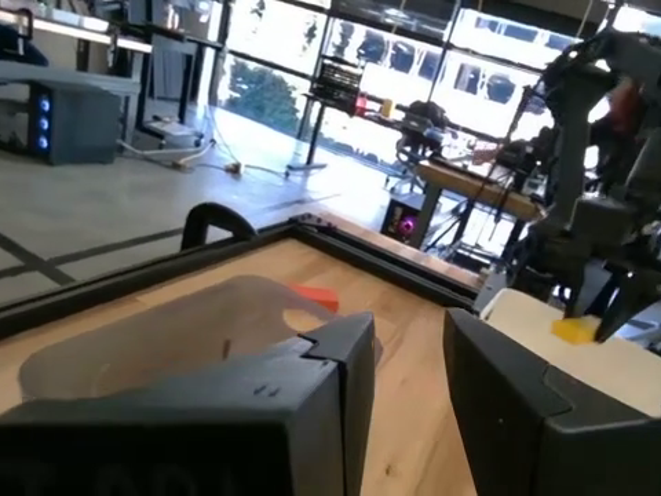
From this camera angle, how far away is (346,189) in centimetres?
390.3

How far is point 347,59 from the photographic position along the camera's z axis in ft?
11.952

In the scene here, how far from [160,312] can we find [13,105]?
3.045 metres

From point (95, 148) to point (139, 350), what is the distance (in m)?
3.105

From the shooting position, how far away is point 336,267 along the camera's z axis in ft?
2.098

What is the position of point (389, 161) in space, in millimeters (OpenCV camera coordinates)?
(510, -739, 3809)

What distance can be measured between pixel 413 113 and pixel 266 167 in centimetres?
137.3

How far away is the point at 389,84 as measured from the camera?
11.875ft

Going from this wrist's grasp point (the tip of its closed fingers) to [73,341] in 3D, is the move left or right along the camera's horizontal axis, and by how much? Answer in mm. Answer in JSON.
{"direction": "left", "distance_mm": 163}

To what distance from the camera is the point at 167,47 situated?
11.891 ft

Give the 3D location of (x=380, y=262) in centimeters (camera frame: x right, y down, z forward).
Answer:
(7.7, 2.2, 66.5)

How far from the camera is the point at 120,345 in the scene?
0.294 m

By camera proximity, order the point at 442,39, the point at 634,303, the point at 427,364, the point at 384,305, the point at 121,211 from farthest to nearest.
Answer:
the point at 442,39
the point at 121,211
the point at 384,305
the point at 427,364
the point at 634,303

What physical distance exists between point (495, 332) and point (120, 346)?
0.270 meters

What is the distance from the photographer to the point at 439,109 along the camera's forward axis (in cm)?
338.1

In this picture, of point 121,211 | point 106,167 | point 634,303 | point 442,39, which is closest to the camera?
point 634,303

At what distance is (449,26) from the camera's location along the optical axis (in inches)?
135.18

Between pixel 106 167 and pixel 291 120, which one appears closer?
pixel 106 167

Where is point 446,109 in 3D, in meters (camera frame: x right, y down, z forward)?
(0.942, -1.115, 3.526)

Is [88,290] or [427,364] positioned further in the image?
[427,364]

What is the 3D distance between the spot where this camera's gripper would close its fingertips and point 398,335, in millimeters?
416

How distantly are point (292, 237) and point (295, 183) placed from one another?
3.242 metres

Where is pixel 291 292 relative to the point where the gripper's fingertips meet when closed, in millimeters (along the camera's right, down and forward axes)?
(-52, 18, 273)

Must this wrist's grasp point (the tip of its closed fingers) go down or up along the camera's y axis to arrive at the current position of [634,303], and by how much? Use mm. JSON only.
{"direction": "down", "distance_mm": 32}

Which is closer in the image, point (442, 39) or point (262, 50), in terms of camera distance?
point (442, 39)

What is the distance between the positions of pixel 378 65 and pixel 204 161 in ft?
5.368

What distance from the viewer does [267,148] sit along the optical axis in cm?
415.1
